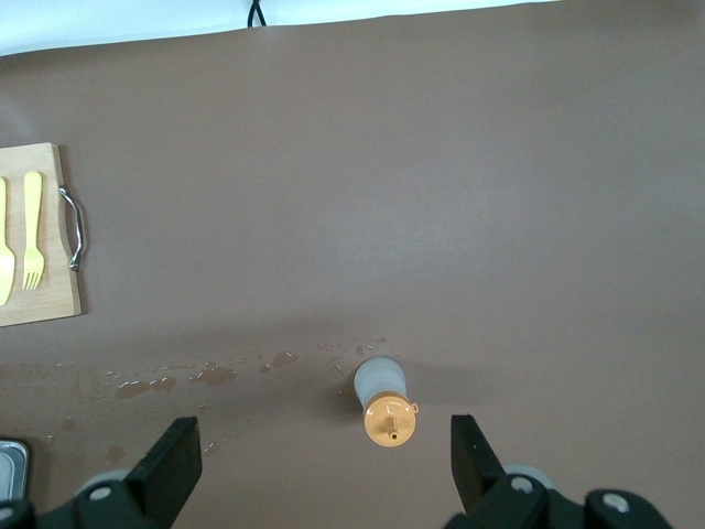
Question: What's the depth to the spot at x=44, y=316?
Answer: The spot at x=44, y=316 lies at roughly 0.574 metres from the camera.

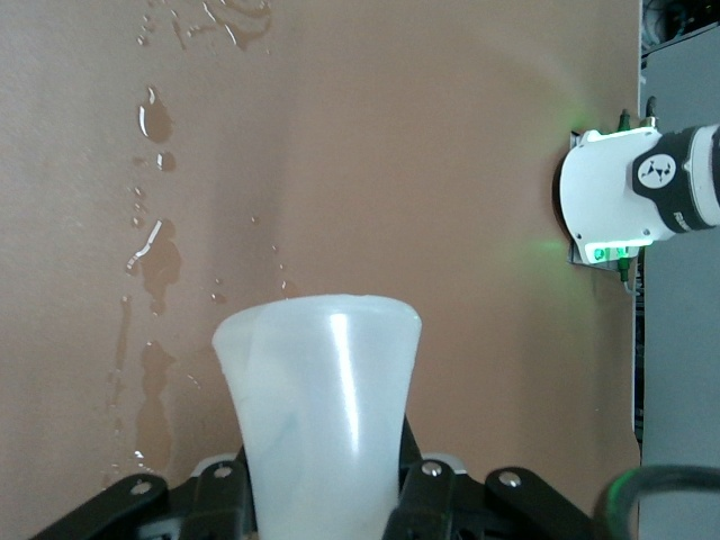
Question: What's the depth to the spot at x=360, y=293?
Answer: The spot at x=360, y=293 lies at roughly 0.394 metres from the camera.

